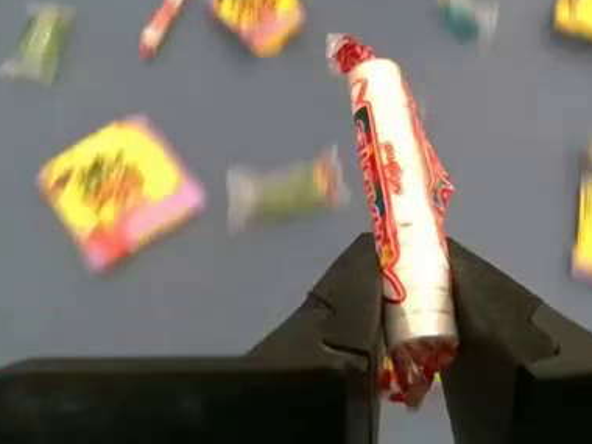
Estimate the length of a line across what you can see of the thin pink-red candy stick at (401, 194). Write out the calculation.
Real size ≈ 6.4 cm
Edge pixels: (379, 58), (433, 379)
Size in pixels = √((433 - 379)² + (379 - 58)²) = 326 px
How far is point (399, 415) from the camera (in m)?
0.276
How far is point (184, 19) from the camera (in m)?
0.408
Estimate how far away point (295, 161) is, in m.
0.351
